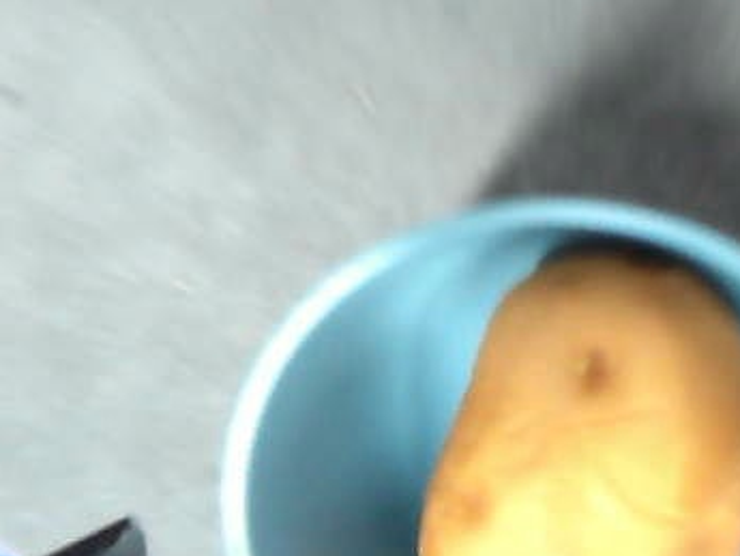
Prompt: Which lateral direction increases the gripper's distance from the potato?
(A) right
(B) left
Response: B

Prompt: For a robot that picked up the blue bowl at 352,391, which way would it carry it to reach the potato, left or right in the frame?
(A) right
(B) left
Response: A

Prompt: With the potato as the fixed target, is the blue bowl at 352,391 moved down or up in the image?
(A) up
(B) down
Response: B

